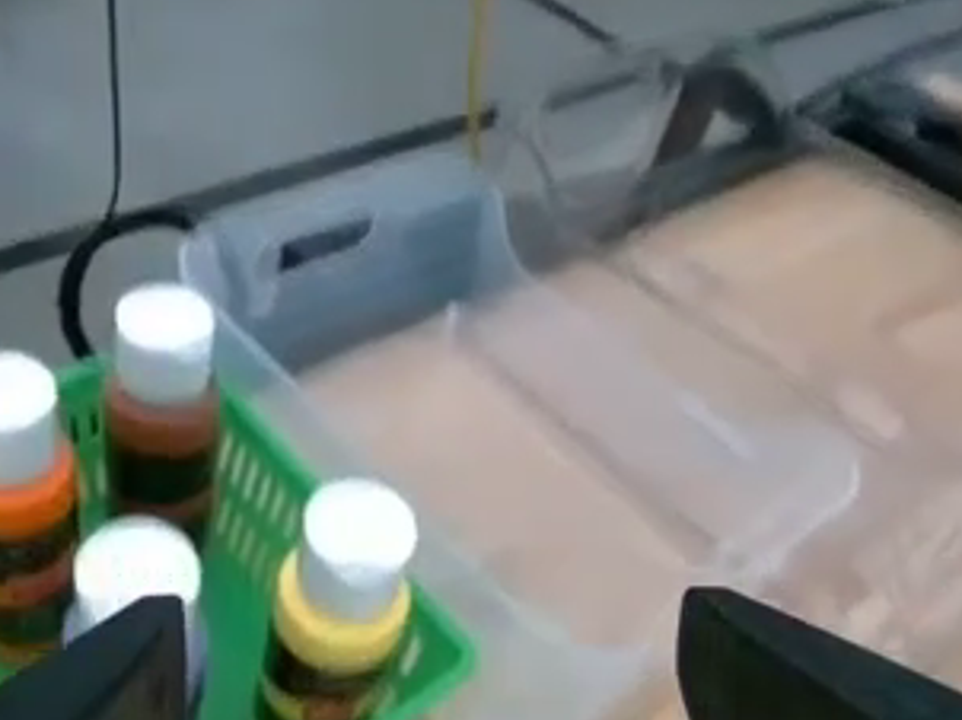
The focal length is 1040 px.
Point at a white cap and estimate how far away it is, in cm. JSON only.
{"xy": [361, 533], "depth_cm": 24.2}
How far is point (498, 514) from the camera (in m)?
0.39
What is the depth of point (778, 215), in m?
0.57
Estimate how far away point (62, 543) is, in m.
0.28
